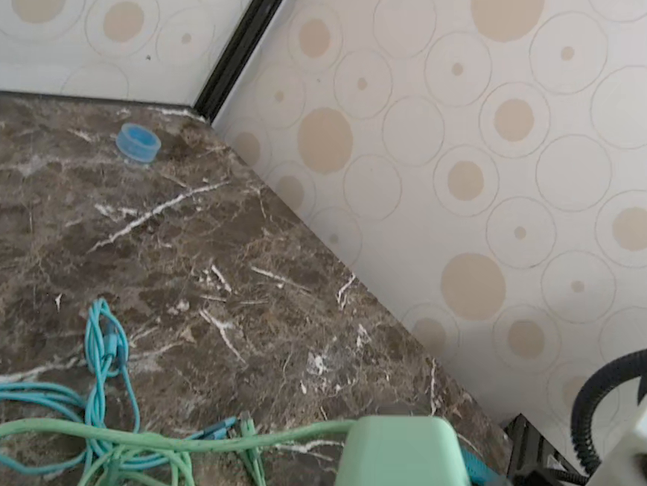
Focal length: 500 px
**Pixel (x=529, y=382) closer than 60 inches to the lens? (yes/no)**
yes

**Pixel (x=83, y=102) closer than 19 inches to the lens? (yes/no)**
no

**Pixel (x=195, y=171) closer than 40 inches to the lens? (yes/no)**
yes

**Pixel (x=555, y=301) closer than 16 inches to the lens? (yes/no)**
no

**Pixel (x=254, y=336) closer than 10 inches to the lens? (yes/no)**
no

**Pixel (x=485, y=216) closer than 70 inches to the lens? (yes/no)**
yes

